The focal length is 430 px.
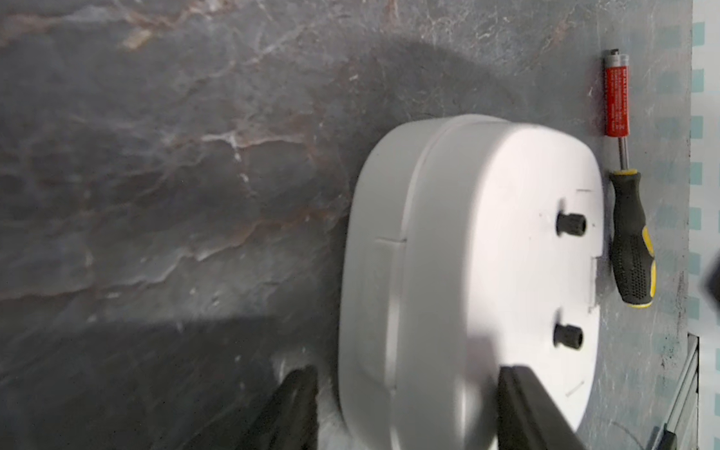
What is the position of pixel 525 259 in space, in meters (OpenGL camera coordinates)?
(0.043, -0.008, -0.110)

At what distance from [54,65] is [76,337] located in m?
0.041

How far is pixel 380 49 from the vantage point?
4.59 inches

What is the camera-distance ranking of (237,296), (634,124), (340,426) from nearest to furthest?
(237,296), (340,426), (634,124)

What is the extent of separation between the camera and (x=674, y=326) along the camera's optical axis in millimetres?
471

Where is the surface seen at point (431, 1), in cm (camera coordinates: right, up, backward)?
(2.3, 6.7, -12.8)

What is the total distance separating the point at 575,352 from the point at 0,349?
0.139 m

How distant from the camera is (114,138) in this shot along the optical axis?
0.078 metres

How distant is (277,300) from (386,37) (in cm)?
7.2

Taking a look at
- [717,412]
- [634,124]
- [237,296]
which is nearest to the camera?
[237,296]

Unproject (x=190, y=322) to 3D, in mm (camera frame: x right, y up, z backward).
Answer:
(-33, -17, -93)

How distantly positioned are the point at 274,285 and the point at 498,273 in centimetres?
5.2

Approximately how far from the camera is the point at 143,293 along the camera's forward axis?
86 mm

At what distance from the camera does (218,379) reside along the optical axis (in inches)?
3.88

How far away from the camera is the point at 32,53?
0.223 ft

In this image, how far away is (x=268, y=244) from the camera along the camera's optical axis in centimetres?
10.2

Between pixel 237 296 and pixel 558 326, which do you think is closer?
pixel 237 296

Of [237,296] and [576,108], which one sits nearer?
[237,296]

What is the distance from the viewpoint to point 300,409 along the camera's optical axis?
0.313ft

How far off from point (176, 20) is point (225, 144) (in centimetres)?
2.4

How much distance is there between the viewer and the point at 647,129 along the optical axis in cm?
33.8

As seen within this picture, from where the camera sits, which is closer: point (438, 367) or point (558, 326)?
point (438, 367)

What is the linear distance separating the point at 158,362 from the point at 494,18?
5.86 inches
